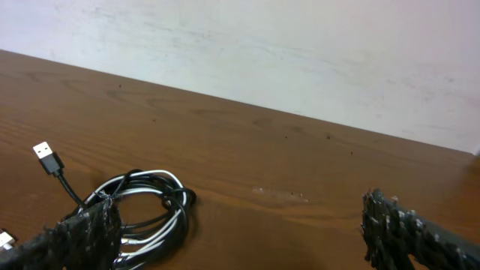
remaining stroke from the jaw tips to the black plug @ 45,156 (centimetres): 13.2
